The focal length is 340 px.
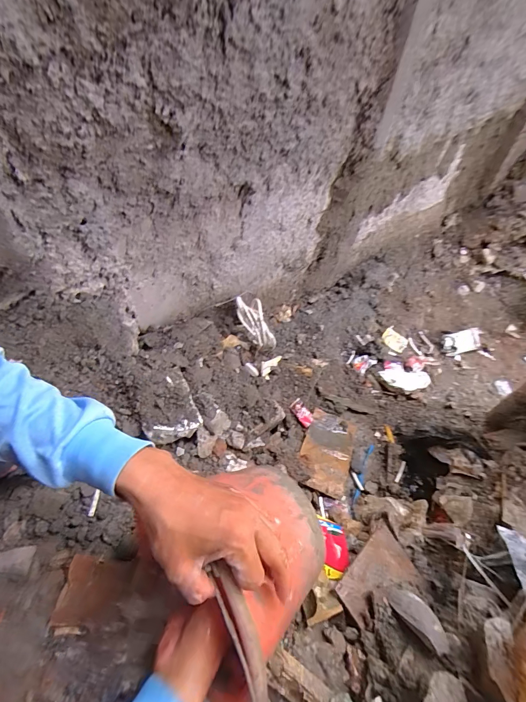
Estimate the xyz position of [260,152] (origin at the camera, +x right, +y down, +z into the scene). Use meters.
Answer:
(-0.006, -0.454, 0.778)

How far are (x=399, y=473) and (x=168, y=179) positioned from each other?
2.967ft

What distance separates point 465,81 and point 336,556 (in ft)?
4.642

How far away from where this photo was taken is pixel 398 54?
0.793 meters

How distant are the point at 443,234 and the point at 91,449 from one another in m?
1.817

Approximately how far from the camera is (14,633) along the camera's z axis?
0.417m

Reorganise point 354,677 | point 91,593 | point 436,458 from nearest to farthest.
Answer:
point 91,593 < point 354,677 < point 436,458

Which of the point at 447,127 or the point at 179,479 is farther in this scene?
the point at 447,127

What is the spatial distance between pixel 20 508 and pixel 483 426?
1.056m

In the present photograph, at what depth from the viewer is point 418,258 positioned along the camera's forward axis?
1487mm

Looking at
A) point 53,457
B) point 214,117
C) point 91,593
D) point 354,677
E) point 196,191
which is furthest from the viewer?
point 196,191

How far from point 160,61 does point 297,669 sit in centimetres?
93.8

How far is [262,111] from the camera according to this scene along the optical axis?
71.0 cm

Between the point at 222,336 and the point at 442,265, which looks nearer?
the point at 222,336

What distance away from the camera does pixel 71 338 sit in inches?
26.77

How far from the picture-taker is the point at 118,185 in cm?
64.0

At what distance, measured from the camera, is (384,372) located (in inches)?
46.79

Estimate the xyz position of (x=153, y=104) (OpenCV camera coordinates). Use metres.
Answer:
(-0.189, -0.427, 0.586)

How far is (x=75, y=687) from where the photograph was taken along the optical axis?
387 millimetres

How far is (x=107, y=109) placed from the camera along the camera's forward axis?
1.777ft

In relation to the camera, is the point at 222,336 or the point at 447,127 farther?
the point at 447,127

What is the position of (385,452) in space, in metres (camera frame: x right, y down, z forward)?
(0.353, 0.291, 0.973)

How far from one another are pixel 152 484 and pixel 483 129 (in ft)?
5.658
